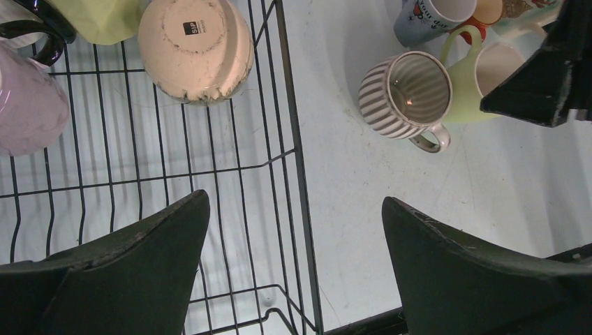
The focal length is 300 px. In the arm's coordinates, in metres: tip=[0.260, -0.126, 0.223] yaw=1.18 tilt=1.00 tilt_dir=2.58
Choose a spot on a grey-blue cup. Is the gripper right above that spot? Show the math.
Grey-blue cup: at (428, 17)
Where the gripper would land: (252, 201)
Gap right in the image ≈ 0.195 m
Gap up in the image ≈ 0.211 m
Image right, in the arm's axes = (cos(yaw), sin(yaw)) = (cos(1.18), sin(1.18)) = (0.381, 0.925)
Image up, in the arm's axes = (-sin(yaw), cos(yaw)) = (-0.925, 0.381)
Move = gap right × image right + gap up × image up = 0.195 × (0.381, 0.925) + 0.211 × (-0.925, 0.381) = (-0.121, 0.261) m
New position = tip + move = (0.260, -0.126) + (-0.121, 0.261) = (0.139, 0.135) m
Distance to move = √((-0.121)² + 0.261²) = 0.288 m
Lined up (within 0.02 m)? 0.288 ≥ 0.02, so no
